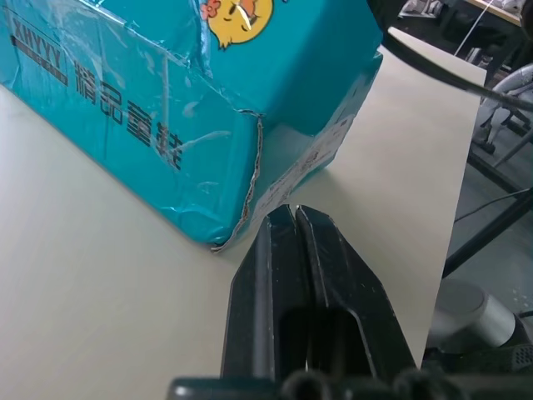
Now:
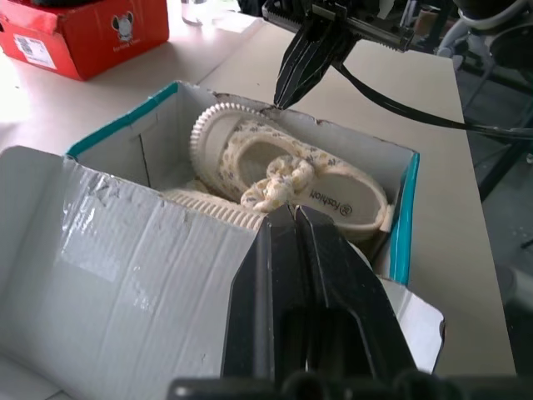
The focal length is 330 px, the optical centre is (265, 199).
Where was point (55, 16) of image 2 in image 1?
out of view
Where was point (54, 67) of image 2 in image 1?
out of view
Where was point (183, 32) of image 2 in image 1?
out of view
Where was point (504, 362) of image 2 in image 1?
hidden
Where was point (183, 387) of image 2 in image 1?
on the gripper
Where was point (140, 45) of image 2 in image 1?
out of view
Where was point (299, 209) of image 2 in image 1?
on the gripper
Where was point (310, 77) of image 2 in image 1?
out of view
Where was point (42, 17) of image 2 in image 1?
out of view
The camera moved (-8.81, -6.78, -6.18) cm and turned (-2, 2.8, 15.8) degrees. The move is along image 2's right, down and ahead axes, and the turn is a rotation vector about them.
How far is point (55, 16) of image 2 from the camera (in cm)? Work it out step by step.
In image 1: out of view, so can't triangulate
Estimated depth ≈ 38.0 cm
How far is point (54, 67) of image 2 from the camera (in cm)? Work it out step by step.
In image 1: out of view, so can't triangulate
Estimated depth ≈ 44.1 cm
